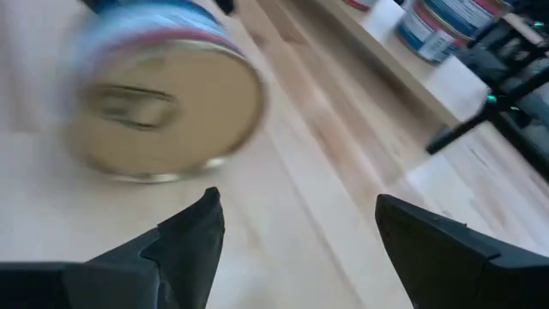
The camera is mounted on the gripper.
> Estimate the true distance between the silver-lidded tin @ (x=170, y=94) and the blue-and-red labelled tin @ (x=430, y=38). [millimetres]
316mm
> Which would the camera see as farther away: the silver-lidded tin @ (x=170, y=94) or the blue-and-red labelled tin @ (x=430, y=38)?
the blue-and-red labelled tin
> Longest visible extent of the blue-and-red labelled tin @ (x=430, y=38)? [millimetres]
73mm
